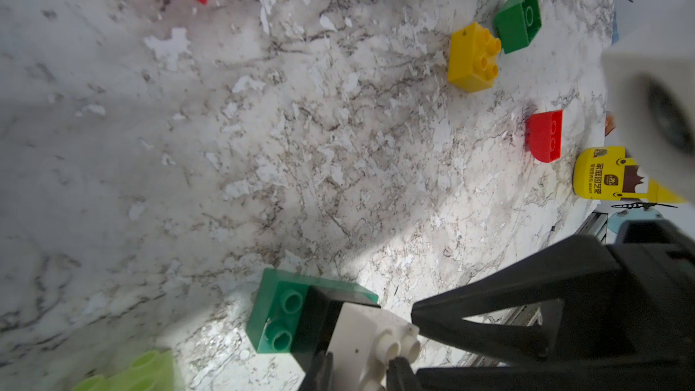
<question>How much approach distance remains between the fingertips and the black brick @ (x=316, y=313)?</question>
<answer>Roughly 2.2 cm ahead of the tips.</answer>
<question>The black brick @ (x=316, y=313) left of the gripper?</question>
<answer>Yes.</answer>
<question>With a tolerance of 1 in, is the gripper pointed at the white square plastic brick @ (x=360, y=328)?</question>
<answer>Yes.</answer>
